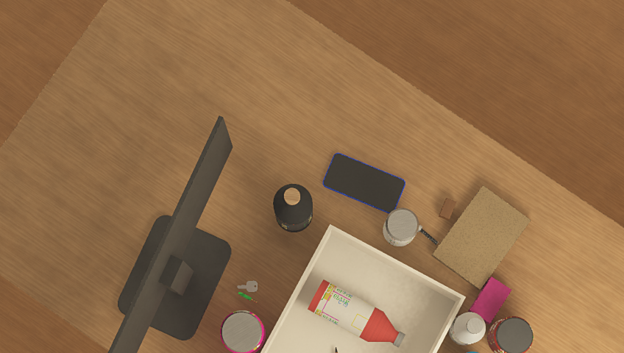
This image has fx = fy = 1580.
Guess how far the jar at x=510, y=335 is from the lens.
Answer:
10.0 feet
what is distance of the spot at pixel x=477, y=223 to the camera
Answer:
10.5 feet
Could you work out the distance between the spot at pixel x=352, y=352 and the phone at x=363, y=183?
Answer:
1.1 feet
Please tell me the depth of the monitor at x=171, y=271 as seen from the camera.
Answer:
9.6 feet
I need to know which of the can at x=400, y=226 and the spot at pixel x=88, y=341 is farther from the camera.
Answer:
The spot at pixel x=88, y=341
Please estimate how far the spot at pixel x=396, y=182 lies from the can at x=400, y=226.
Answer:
0.5 feet
